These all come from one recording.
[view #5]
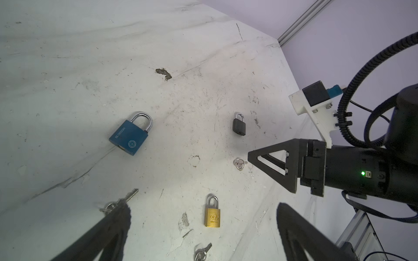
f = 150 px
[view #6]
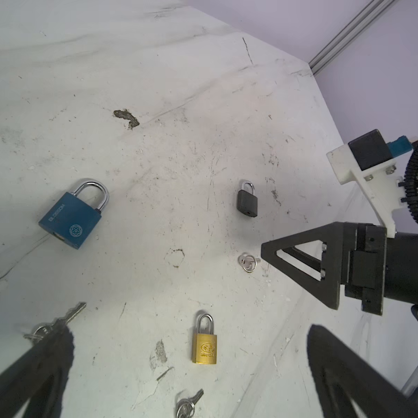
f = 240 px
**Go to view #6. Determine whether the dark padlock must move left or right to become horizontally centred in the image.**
right

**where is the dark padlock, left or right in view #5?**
left

